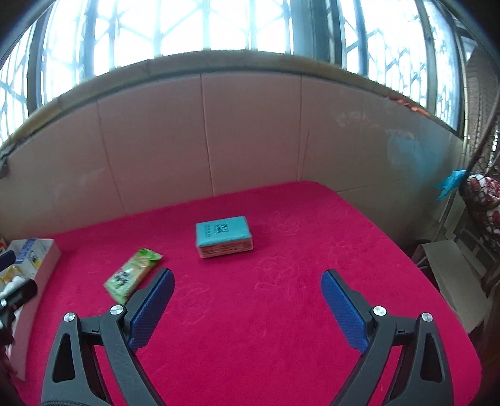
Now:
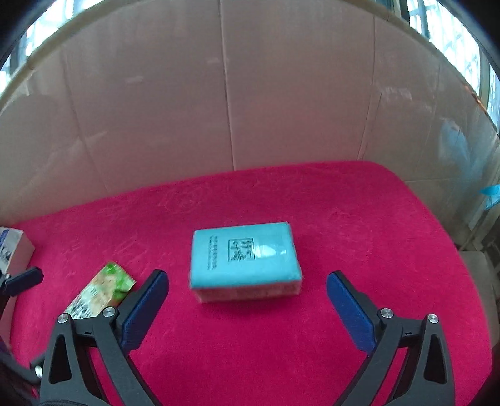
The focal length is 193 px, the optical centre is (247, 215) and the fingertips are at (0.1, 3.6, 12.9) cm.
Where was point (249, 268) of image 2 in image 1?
[225, 235]
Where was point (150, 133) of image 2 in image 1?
[160, 171]
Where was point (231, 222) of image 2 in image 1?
[215, 218]
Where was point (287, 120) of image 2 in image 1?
[245, 160]
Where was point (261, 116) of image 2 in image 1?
[228, 159]
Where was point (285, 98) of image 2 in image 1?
[244, 145]
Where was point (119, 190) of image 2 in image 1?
[136, 211]
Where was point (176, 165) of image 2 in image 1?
[177, 193]
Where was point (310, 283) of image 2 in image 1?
[261, 245]
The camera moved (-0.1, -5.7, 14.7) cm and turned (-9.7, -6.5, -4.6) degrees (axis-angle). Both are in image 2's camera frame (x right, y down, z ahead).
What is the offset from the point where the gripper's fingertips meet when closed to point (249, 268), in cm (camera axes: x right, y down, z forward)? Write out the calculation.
Match in image 1: (225, 235)
Lens distortion: small
Without the rotation = (225, 235) rotated by (9.7, 6.5, 4.6) degrees = (247, 201)
Shift in y = 201 - 268 = -67 px
Pixels from centre = 201 - 215 = -14 px
Depth = (focal length × move down - pixels from centre × move ahead) / shift = (193 × (-5.7) - (-14) × 14.7) / (-67) = (-1100.1 - (-205.8)) / (-67) = -894.3 / (-67) = 13.3 cm
Right of the camera ≈ 0.1 cm
Down from the camera ≈ 3.8 cm
From the fingertips = (right, down, depth) - fingertips = (0.1, 3.8, 13.3) - (0.1, 3.6, 12.9) = (0.0, 0.2, 0.4) cm
Is that point where the fingertips would close? yes
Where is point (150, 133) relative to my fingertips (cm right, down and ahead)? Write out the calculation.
Match in image 1: (160, 171)
Lens distortion: too large to triangulate
Depth ≈ 19.8 cm
Right of the camera ≈ -11.8 cm
Down from the camera ≈ -10.0 cm
From the fingertips = (right, down, depth) - fingertips = (-11.8, -10.0, 19.8) - (0.1, 3.6, 12.9) = (-11.9, -13.6, 6.9) cm
Is that point where the fingertips would close? no
